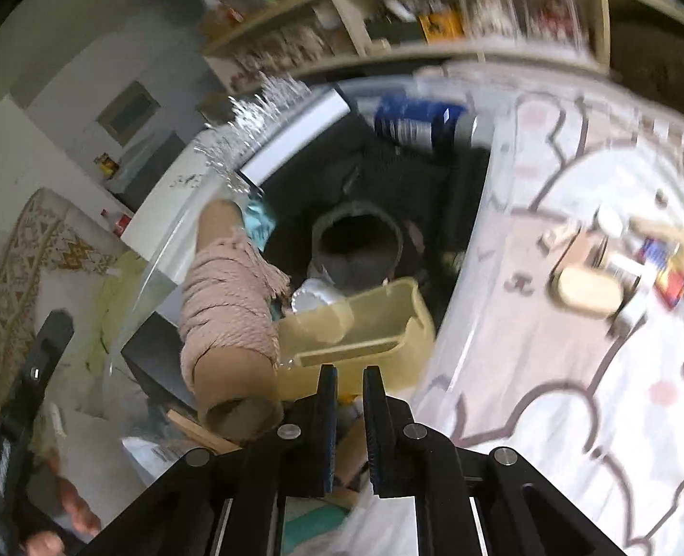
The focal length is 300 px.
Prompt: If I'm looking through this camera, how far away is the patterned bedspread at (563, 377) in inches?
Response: 8.9 inches

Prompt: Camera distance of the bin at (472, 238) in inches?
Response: 5.2 inches

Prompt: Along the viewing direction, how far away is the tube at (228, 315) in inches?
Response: 5.4 inches

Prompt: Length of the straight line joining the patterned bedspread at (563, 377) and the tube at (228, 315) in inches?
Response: 12.0 inches

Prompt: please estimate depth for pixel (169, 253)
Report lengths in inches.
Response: 10.3 inches

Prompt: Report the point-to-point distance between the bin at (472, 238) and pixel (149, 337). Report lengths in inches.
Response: 8.3 inches

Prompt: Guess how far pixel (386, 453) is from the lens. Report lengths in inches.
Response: 2.7 inches

